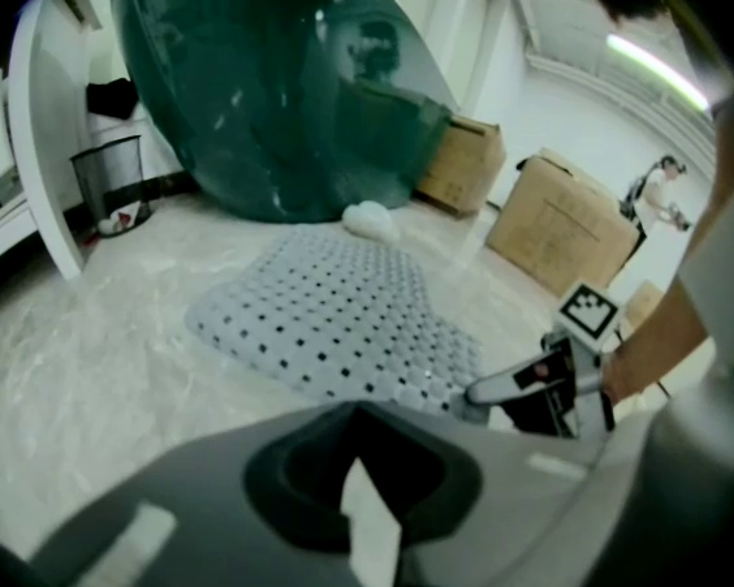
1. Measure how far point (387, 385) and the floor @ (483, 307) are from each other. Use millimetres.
353 mm
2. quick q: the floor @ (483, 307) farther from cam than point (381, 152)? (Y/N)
N
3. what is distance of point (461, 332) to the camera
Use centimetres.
30.6 cm
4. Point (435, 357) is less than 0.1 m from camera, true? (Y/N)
N
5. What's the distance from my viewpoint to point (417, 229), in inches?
27.7 in
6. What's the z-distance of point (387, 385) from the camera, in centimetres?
18.9 cm
